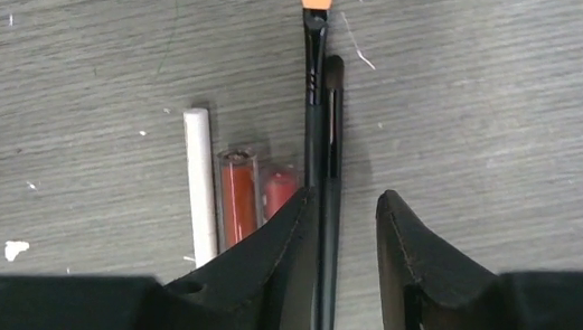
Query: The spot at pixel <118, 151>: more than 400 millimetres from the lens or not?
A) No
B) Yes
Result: A)
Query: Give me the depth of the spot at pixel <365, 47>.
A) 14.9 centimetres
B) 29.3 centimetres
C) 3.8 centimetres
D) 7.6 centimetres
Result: A)
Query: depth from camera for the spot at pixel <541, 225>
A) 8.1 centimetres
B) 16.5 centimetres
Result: B)
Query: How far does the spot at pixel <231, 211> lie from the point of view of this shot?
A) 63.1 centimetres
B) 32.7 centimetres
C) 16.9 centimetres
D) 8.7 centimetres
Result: C)
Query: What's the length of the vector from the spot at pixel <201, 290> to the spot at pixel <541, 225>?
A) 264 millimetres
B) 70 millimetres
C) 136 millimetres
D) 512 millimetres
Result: C)
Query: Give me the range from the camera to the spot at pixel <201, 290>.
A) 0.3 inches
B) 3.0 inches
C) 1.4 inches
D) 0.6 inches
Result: B)
